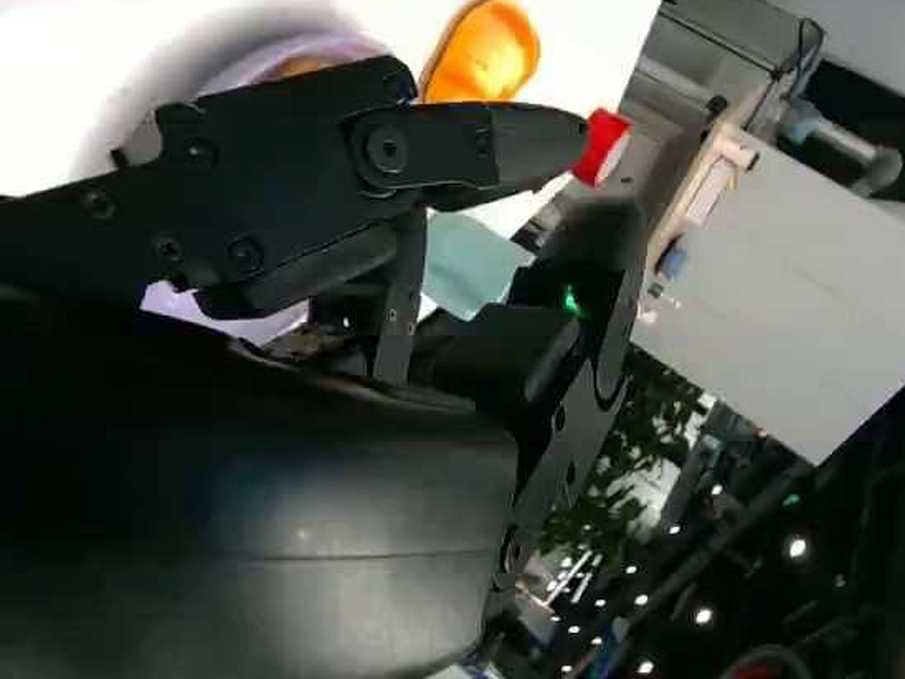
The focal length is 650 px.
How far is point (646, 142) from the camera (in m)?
1.817
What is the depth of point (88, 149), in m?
0.243
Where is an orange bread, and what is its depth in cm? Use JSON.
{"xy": [484, 45], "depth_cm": 42.1}
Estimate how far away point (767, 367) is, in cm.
231.1
